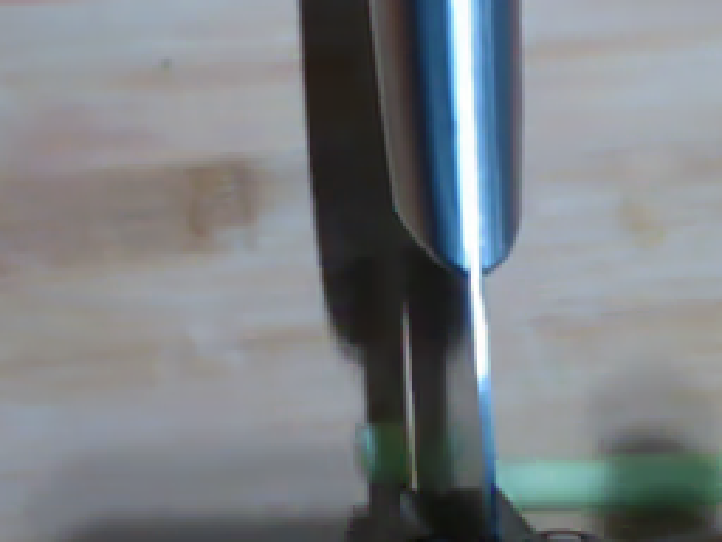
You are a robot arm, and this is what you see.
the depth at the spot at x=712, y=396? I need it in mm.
~277 millimeters
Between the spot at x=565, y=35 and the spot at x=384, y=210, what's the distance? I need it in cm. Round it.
~5 centimeters
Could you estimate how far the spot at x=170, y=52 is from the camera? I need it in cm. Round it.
~26 centimeters
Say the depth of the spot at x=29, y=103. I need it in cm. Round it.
~26 centimeters
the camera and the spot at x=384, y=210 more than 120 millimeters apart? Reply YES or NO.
YES
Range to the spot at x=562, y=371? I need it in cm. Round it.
~27 centimeters
